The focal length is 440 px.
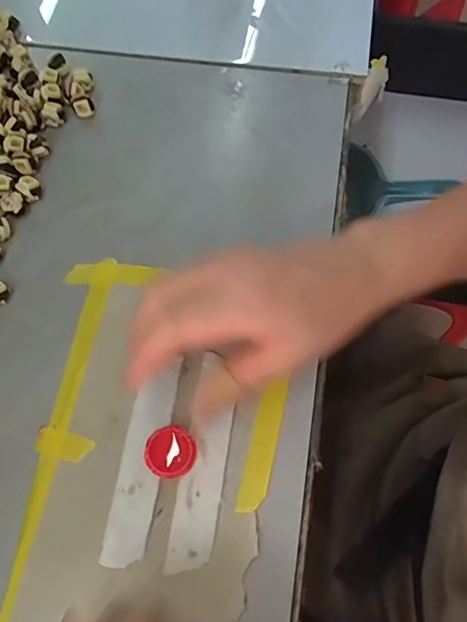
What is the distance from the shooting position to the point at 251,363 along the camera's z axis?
22.5 cm

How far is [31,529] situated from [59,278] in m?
0.155

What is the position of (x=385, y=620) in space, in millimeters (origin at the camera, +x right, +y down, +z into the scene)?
(113, 231, 320)

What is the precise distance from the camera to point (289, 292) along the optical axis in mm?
212

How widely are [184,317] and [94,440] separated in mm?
107

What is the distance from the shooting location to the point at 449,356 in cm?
46.2

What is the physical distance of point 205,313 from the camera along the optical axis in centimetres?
20.8

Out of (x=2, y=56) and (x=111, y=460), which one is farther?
(x=2, y=56)

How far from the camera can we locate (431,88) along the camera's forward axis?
76.6 centimetres

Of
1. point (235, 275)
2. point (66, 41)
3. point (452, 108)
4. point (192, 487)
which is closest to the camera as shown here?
point (235, 275)

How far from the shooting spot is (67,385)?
0.273 metres

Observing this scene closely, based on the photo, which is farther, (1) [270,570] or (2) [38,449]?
(2) [38,449]

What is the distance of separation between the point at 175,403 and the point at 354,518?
231 mm

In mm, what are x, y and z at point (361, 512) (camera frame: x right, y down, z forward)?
(114, 182, 390)

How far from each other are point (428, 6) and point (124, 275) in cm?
169.8

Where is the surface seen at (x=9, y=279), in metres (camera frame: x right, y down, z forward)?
(-0.152, -0.020, 0.300)

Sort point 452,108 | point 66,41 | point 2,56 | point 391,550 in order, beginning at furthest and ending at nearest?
point 452,108 → point 66,41 → point 2,56 → point 391,550

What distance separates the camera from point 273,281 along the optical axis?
0.212 m

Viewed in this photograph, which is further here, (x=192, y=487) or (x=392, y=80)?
(x=392, y=80)

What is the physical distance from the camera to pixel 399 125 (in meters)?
0.784

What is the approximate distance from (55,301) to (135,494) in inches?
5.39

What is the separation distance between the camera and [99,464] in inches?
9.90

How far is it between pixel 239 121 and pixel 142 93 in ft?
0.275
